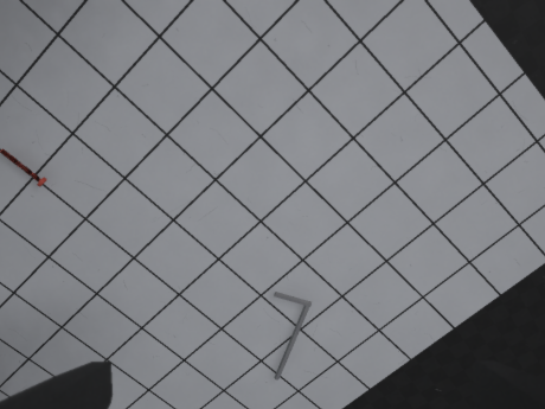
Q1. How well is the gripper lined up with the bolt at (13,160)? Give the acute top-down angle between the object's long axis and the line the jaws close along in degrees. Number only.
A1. 45

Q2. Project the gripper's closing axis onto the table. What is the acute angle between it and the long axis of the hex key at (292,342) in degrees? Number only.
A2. 71

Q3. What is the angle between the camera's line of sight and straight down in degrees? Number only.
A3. 23

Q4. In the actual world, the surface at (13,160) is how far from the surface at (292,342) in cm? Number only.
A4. 19.1

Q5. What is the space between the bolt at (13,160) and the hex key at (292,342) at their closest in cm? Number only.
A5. 14.4

